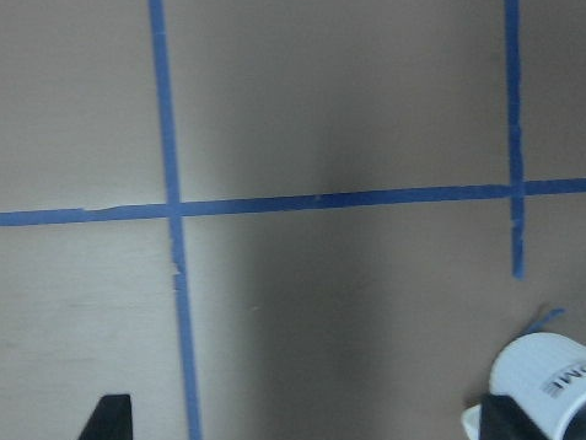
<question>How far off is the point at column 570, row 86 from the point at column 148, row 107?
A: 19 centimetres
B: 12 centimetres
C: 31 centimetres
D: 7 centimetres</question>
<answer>C: 31 centimetres</answer>
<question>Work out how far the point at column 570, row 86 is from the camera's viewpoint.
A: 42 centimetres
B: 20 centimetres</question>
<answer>A: 42 centimetres</answer>
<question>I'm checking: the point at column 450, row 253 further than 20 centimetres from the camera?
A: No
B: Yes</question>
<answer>B: Yes</answer>
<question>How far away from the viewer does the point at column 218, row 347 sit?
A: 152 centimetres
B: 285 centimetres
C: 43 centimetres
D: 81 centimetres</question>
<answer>C: 43 centimetres</answer>
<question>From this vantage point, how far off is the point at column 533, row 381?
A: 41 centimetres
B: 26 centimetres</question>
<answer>A: 41 centimetres</answer>
